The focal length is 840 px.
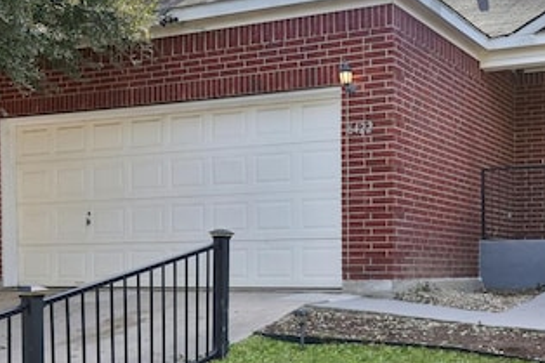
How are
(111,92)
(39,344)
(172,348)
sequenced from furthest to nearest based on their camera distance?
(111,92), (172,348), (39,344)

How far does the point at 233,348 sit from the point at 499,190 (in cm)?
572

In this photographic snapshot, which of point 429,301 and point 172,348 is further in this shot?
point 429,301

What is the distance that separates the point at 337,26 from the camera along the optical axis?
863cm

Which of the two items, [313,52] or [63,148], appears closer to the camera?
[313,52]

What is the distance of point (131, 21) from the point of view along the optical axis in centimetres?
841

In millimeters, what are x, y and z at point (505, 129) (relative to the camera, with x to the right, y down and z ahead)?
(3215, -711, 11267)

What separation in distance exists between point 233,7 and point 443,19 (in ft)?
7.59

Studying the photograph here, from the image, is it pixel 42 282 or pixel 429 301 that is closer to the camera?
pixel 429 301

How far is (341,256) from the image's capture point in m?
8.60

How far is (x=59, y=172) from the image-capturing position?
418 inches

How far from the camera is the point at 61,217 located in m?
10.6

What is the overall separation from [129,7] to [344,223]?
3.02m

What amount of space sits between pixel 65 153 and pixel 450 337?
596 centimetres

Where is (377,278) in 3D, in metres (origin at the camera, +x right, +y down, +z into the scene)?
(1.05, 0.96, 8.35)

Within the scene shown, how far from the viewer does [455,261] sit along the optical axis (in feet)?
31.9

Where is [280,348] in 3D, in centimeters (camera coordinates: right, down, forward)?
(7, 124, 640)

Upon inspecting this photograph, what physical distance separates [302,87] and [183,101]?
154cm

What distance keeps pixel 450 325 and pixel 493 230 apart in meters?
4.27

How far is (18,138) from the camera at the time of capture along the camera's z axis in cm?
1098

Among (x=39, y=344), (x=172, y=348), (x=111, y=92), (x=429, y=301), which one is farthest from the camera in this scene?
(x=111, y=92)

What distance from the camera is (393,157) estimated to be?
8.30 metres

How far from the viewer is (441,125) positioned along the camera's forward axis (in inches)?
370
